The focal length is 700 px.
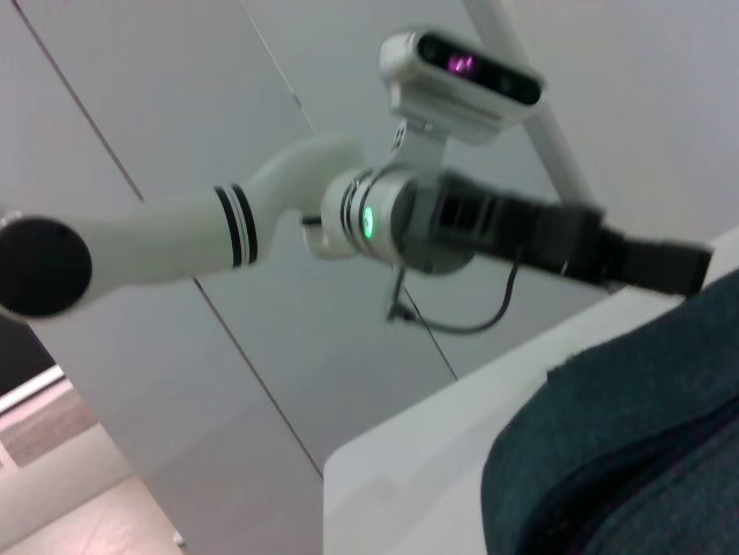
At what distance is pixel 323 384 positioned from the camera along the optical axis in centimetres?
163.5

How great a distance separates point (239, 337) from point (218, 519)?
0.452 meters

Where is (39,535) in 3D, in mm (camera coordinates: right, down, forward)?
(-1657, 1255, 3460)

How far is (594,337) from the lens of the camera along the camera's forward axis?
0.736 m

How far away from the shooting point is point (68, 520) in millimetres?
3463

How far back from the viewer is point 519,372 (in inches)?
29.27

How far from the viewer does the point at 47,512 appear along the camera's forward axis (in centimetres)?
377.4

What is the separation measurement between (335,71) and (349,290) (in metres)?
0.478

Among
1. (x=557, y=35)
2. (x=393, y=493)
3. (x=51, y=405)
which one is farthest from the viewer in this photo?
(x=51, y=405)

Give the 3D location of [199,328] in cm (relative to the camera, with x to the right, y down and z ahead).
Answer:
(-40.3, 11.0, 158.4)

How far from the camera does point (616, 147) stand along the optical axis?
112.4cm

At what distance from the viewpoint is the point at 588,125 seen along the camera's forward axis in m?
1.183

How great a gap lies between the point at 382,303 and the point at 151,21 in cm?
77.1

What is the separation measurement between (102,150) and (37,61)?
215 millimetres

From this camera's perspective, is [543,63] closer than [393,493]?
No

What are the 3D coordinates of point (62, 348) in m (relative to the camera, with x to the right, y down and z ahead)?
(-0.700, 0.152, 1.568)

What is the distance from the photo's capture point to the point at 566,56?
1123 mm

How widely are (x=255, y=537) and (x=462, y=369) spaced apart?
64.2 cm

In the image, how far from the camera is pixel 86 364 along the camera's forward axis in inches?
62.12

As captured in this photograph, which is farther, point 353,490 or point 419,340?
point 419,340

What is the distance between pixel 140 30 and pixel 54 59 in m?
0.188

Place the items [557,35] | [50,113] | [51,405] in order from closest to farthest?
[557,35] → [50,113] → [51,405]

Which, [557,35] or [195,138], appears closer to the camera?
[557,35]
